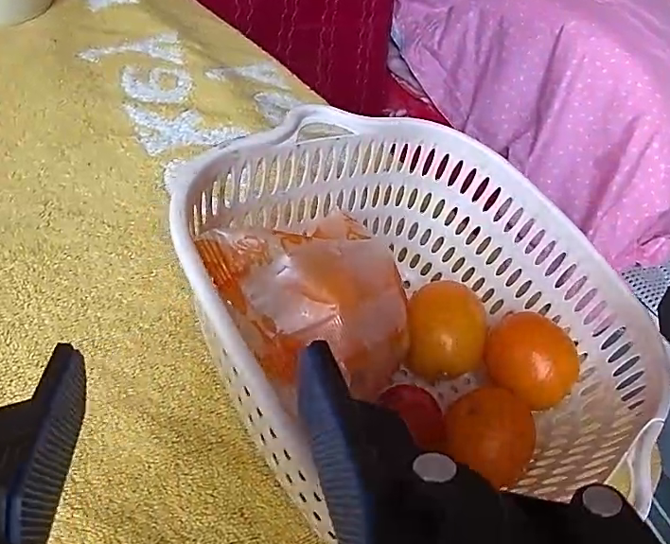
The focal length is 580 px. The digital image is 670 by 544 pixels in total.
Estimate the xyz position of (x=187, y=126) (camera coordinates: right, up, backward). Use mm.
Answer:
(-79, 80, -304)

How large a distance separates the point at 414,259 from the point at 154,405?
141 mm

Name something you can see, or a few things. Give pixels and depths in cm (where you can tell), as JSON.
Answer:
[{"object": "small red fruit", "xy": [420, 412]}, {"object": "white basket", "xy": [576, 266], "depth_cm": 23.6}]

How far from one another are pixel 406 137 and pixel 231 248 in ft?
0.342

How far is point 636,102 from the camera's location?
35.97 inches

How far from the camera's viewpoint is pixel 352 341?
0.604 ft

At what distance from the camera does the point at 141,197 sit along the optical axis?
257 millimetres

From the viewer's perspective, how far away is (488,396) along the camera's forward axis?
0.210 m

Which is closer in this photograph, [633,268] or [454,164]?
[454,164]

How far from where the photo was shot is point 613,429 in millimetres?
194

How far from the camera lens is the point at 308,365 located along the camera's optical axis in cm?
11.5

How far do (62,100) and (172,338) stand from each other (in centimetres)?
16.0

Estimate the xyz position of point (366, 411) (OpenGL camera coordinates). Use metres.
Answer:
(0.006, -0.024, -0.099)

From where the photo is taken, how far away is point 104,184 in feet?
0.833

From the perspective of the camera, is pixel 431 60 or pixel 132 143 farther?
pixel 431 60

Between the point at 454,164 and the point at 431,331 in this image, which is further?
the point at 454,164

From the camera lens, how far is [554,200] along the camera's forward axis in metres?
1.019

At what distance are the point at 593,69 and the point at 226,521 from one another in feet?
3.344
